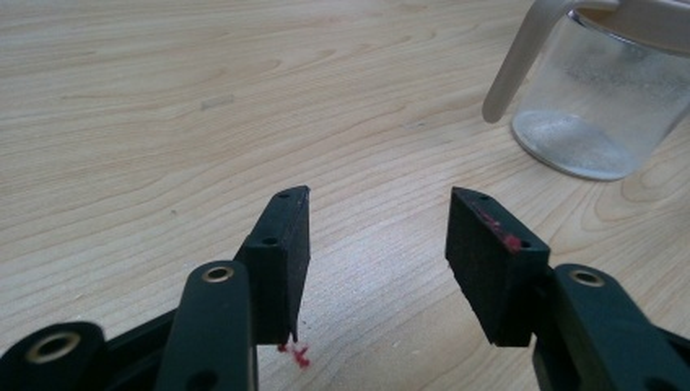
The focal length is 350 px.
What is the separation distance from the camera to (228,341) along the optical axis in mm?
53

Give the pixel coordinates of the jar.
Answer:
(601, 105)
